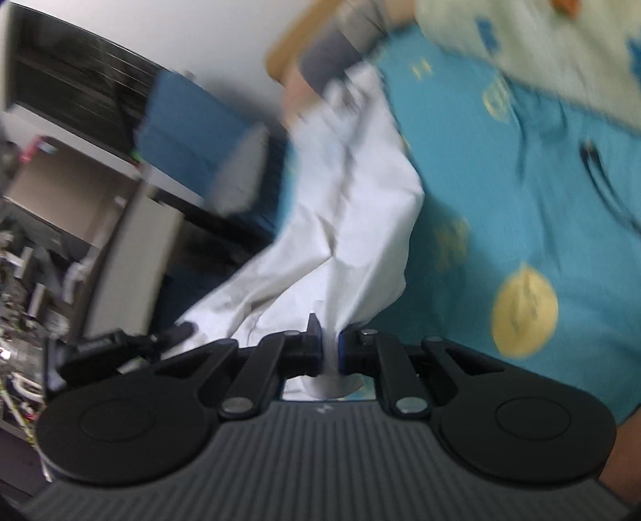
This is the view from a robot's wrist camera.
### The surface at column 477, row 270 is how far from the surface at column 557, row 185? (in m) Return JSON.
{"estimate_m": 0.122}

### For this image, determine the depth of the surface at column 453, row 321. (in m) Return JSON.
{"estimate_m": 0.256}

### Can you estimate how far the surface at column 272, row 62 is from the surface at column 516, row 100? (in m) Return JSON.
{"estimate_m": 0.946}

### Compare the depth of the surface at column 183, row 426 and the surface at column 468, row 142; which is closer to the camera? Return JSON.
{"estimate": "surface at column 183, row 426"}

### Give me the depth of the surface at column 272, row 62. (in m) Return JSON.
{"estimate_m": 0.949}

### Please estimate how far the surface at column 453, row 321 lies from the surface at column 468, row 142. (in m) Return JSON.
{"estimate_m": 0.223}

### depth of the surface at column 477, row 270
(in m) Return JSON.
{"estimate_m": 0.257}

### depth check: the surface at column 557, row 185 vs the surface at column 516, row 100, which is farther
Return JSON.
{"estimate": "surface at column 516, row 100"}

